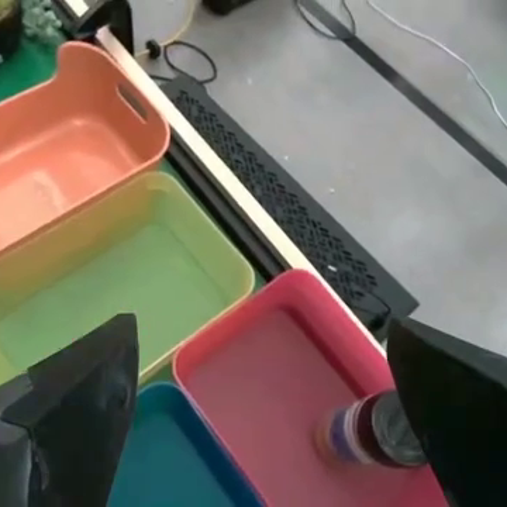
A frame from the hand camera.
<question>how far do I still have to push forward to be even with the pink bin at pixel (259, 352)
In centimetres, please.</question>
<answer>Around 22.8 cm to go.</answer>
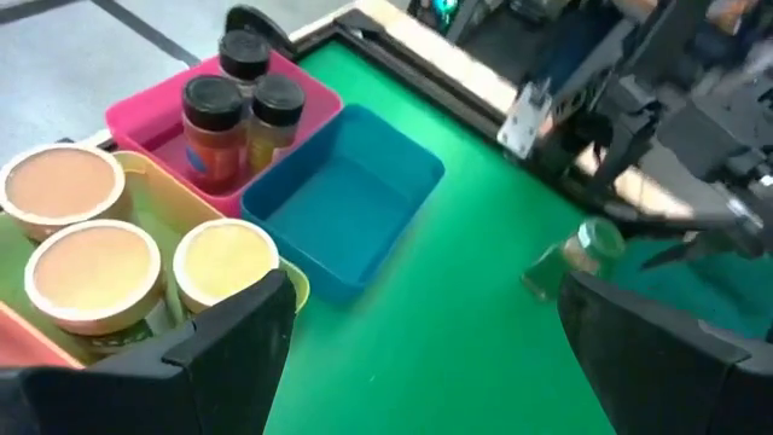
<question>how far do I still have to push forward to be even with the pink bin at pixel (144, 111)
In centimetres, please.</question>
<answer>Around 25.1 cm to go.</answer>
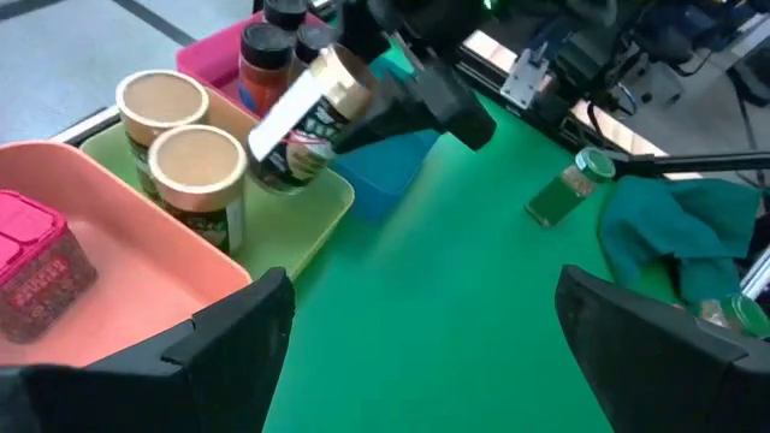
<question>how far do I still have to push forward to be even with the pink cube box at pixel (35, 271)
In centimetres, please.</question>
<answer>Around 11.1 cm to go.</answer>
